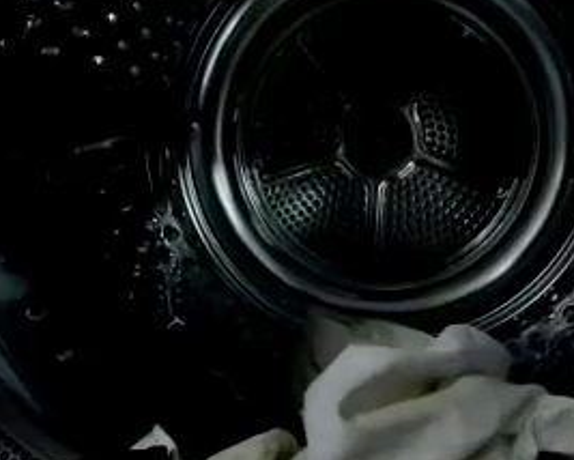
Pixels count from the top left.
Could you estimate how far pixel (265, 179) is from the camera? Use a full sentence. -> The photo places pixel (265, 179) at a depth of 493 mm.
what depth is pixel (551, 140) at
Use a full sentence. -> Pixel (551, 140) lies at roughly 320 mm from the camera.
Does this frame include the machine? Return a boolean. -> true
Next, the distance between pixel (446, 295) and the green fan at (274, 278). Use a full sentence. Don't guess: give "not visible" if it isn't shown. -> not visible
